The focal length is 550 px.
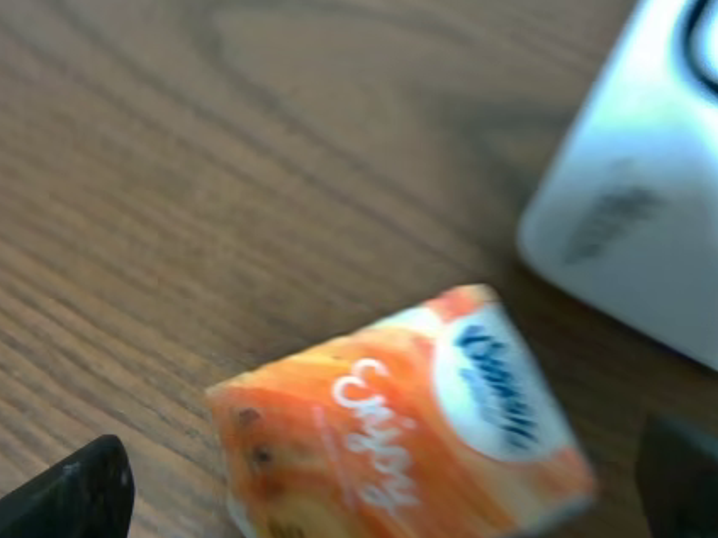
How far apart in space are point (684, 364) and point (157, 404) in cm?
15.0

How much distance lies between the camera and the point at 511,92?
0.662ft

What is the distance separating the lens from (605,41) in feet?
0.71

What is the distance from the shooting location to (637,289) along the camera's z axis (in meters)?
0.15

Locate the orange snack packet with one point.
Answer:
(401, 440)

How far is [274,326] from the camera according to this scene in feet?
0.52

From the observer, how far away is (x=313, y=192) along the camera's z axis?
178 millimetres

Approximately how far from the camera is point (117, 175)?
0.18 metres

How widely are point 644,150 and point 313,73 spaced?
0.392ft

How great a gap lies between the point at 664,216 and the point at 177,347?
0.13 meters

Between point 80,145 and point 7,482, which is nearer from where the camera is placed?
point 7,482

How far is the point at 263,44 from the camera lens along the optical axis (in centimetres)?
20.5

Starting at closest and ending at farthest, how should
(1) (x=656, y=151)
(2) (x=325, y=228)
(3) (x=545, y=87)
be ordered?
(1) (x=656, y=151) < (2) (x=325, y=228) < (3) (x=545, y=87)

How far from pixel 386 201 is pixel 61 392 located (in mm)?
108

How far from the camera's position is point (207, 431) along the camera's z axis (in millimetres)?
144

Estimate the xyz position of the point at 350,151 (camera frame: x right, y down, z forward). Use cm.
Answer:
(-0.3, -3.9, 18.6)

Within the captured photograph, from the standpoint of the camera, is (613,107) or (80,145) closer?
(613,107)

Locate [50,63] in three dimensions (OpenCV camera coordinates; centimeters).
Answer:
(-10.9, -7.2, 19.6)
